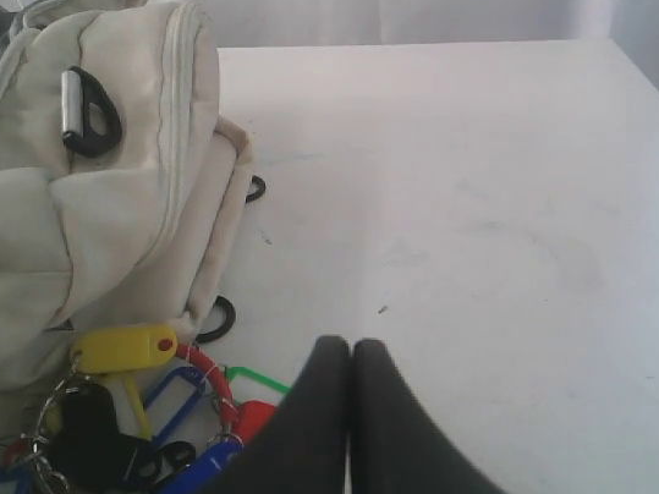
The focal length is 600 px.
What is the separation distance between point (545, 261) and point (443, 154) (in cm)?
14.5

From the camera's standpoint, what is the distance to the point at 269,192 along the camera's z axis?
46.0 cm

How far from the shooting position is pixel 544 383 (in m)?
0.31

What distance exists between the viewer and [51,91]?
11.79 inches

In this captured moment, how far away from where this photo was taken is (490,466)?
276 mm

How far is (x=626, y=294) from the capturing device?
35.2 cm

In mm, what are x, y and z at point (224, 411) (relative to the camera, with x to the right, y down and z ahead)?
(-51, 80, 300)

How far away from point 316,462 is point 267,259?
0.33 m

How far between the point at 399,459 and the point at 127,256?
0.20 metres

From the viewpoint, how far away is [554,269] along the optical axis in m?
0.37

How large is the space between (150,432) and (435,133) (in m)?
0.34

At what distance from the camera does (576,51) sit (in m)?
0.63

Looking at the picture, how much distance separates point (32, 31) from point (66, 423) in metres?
0.20

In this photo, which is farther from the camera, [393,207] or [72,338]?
[393,207]

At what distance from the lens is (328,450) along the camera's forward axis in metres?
0.08

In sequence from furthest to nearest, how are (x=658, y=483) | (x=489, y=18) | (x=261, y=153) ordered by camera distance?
(x=489, y=18), (x=261, y=153), (x=658, y=483)

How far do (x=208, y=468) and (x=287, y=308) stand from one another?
0.12 meters

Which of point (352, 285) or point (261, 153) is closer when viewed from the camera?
point (352, 285)

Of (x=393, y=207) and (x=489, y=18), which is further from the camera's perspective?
(x=489, y=18)

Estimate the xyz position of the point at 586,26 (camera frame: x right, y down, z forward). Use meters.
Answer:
(0.318, -0.273, 0.731)

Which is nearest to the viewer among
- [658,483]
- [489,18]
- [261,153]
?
[658,483]

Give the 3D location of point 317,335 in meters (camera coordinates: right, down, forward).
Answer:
(-0.007, 0.050, 0.344)

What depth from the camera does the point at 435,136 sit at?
1.678 ft
